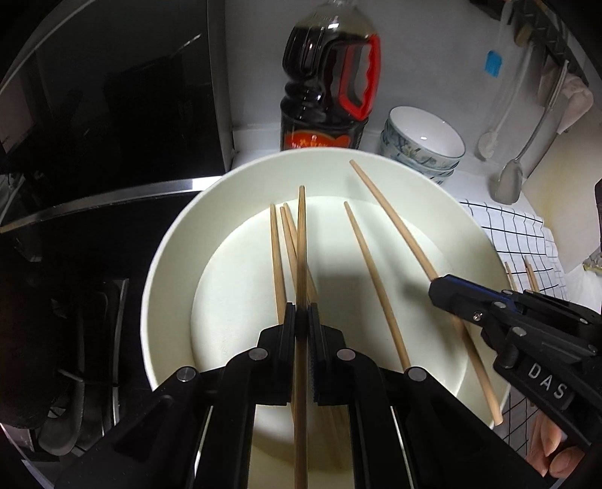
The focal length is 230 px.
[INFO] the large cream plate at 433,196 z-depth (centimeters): 20.3
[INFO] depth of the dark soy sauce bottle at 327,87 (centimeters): 17.7
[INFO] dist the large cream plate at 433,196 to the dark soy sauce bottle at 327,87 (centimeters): 15.0
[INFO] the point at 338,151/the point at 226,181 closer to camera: point at 226,181
